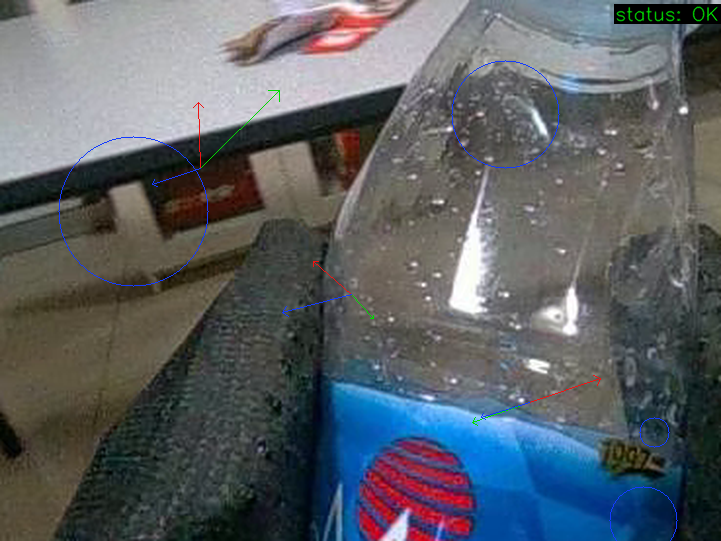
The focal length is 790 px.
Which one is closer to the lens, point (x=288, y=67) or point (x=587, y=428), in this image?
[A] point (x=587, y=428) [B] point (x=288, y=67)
A
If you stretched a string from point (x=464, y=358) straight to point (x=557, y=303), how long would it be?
1.0 centimetres
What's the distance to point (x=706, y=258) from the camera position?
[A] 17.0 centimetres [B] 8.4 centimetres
B
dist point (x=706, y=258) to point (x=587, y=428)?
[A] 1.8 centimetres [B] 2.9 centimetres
B
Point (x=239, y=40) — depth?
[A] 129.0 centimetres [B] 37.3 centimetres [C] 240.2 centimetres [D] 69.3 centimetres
D
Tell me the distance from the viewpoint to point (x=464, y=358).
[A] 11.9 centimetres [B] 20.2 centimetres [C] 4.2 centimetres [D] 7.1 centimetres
D
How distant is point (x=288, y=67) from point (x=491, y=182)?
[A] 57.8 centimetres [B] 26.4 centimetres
A
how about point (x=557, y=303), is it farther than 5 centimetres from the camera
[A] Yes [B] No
A
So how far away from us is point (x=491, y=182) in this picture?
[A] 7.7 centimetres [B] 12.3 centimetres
A
